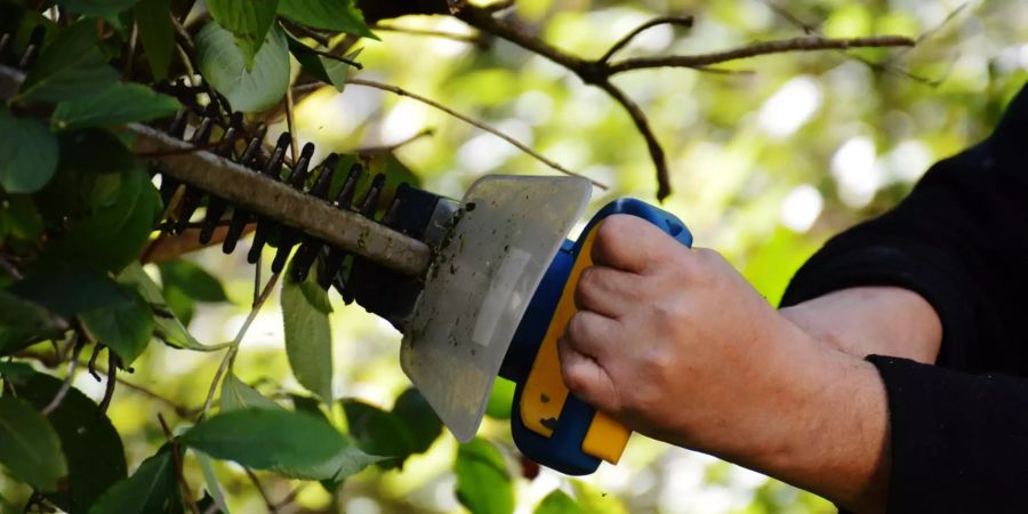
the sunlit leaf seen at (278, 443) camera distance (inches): 31.1
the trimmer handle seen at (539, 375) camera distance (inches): 40.8
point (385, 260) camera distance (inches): 39.9
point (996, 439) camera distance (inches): 42.8
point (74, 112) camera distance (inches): 30.2
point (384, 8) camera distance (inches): 43.4
